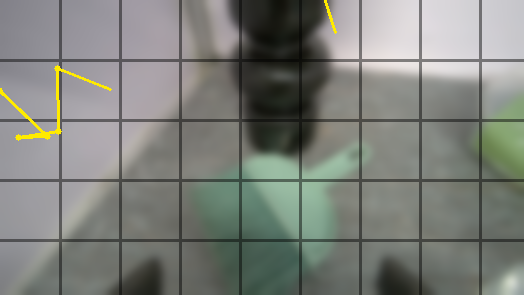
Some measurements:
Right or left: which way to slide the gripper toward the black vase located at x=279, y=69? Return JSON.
{"estimate": "right"}
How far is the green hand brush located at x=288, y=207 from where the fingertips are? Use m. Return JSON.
{"estimate_m": 0.121}
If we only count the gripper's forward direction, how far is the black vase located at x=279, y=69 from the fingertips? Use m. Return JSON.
{"estimate_m": 0.151}
